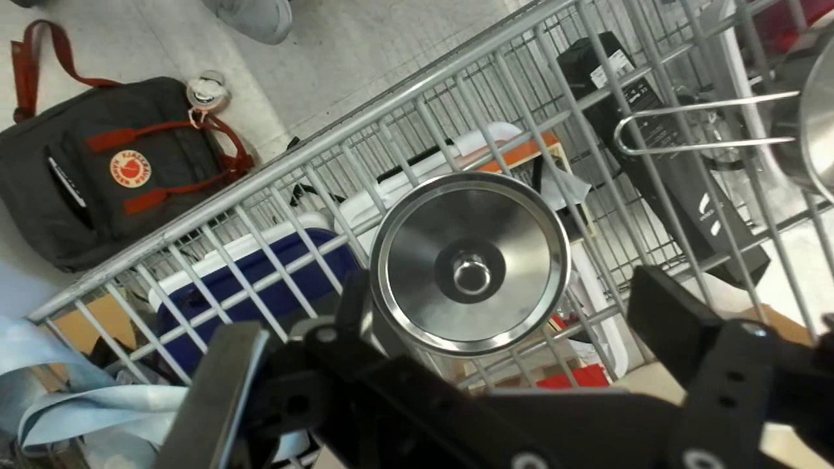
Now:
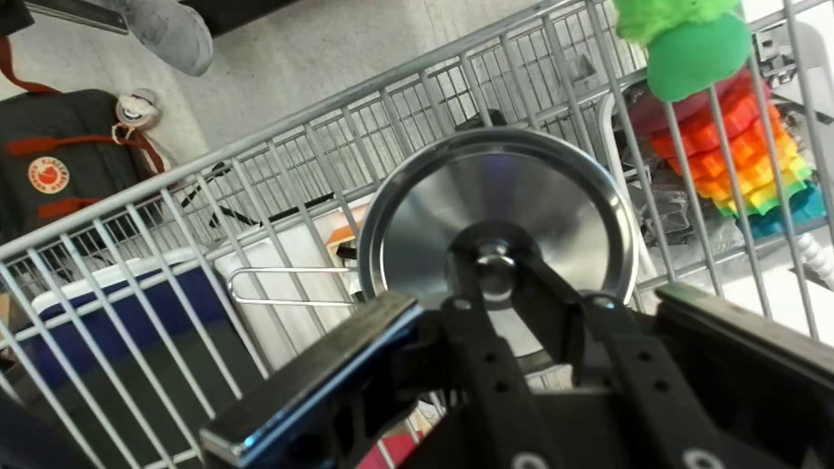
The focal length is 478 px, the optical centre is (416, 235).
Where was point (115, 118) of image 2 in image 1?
[187, 103]
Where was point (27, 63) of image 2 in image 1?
[89, 58]
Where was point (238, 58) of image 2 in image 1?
[303, 26]
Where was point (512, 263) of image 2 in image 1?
moved
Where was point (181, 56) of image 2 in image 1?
[261, 23]
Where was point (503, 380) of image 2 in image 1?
on the gripper
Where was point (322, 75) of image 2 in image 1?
[392, 32]
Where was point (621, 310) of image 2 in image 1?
on the gripper
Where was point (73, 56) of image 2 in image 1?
[135, 44]
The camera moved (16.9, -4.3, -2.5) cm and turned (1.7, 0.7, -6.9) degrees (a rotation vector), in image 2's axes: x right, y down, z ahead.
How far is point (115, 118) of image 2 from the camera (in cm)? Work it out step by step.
Match in image 1: (187, 103)
Lens distortion: small
With the camera's turn undone = (187, 103) rotated by (-1.7, -0.7, 6.9) degrees = (198, 91)
Disparity in x = 198 - 115 = 83 px
Pixels from centre = 198 - 416 = -218 px
Depth = (focal length · move right - pixels from centre · move ahead) / disparity = (478 · 16.9 - (-218) · (-2.5)) / 83 = (8078.2 - 545) / 83 = 7533.2 / 83 = 90.8 cm
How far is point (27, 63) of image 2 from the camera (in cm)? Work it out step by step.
Match in image 1: (89, 58)
Lens distortion: small
With the camera's turn undone = (89, 58) rotated by (-1.7, -0.7, 6.9) degrees = (107, 35)
Disparity in x = 107 - 27 = 80 px
Pixels from centre = 107 - 416 = -309 px
Depth = (focal length · move right - pixels from centre · move ahead) / disparity = (478 · 16.9 - (-309) · (-2.5)) / 80 = (8078.2 - 772.5) / 80 = 7305.7 / 80 = 91.3 cm
